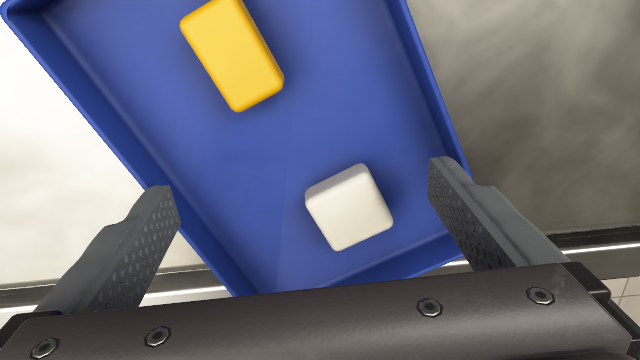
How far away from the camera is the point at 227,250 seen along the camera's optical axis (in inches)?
8.44

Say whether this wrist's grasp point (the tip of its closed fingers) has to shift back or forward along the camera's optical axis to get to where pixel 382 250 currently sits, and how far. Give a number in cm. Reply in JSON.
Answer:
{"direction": "forward", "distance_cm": 5.7}

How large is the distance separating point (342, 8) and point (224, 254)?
14.2 centimetres

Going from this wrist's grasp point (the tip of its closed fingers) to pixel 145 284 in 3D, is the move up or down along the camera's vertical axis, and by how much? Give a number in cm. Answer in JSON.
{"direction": "down", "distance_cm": 3.1}

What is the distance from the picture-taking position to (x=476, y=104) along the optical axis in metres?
0.191

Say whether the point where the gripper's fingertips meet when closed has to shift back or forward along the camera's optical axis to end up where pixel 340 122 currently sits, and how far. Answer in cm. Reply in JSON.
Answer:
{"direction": "forward", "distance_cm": 2.2}

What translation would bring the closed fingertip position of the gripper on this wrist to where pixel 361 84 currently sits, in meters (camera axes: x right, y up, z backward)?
(0.028, 0.051, -0.015)

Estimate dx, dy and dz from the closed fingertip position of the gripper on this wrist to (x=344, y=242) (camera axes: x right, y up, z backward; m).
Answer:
(0.021, -0.028, -0.030)

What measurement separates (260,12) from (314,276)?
0.486 ft

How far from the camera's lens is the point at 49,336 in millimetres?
71

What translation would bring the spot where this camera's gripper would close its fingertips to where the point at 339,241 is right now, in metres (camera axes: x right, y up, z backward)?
(0.018, -0.027, -0.030)

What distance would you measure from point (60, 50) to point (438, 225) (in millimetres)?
205

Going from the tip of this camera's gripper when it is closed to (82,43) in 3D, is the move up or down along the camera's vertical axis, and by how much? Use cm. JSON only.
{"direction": "up", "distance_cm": 6.5}

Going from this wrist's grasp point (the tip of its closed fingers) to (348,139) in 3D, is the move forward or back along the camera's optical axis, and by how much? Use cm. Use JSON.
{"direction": "forward", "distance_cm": 2.6}

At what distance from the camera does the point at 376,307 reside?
7.0 cm

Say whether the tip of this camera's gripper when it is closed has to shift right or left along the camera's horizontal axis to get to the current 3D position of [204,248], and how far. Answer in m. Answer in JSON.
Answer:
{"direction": "left", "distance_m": 0.052}

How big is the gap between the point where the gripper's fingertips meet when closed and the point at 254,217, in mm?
54

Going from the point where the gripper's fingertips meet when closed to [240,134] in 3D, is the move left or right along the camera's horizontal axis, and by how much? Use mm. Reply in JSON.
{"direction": "left", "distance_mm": 32}

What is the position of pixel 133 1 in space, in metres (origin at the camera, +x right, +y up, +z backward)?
(-0.080, 0.076, -0.159)

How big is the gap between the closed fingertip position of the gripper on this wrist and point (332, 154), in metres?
0.037
